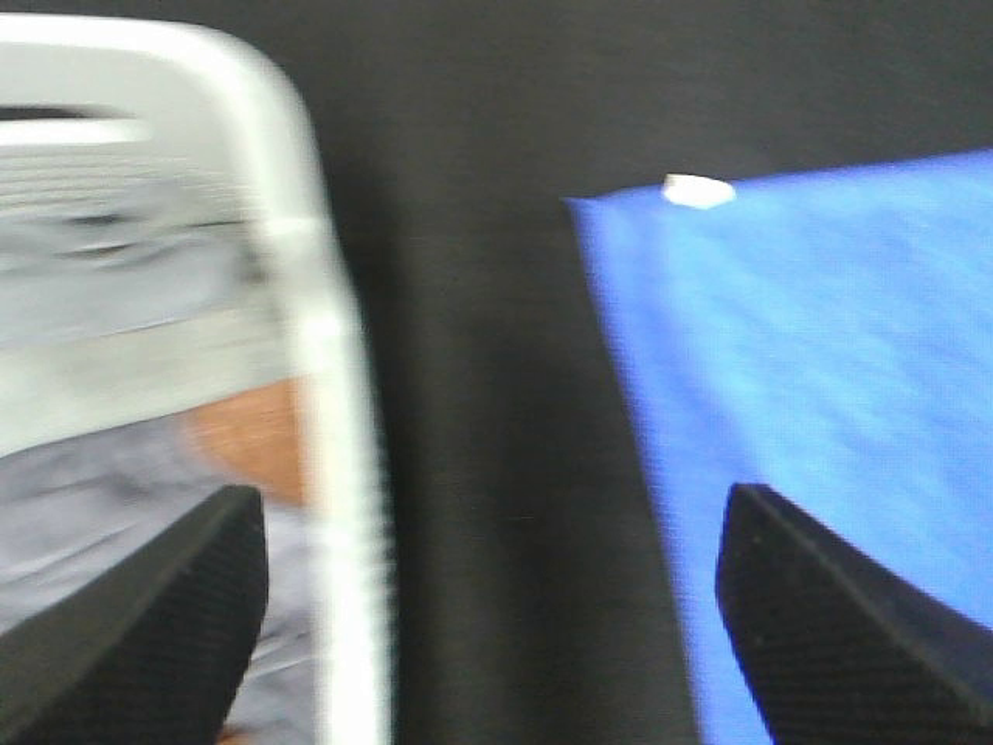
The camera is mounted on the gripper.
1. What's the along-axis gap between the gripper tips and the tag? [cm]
34.1 cm.
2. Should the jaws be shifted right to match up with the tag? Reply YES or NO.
YES.
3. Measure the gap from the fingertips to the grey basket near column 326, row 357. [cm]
16.6 cm.
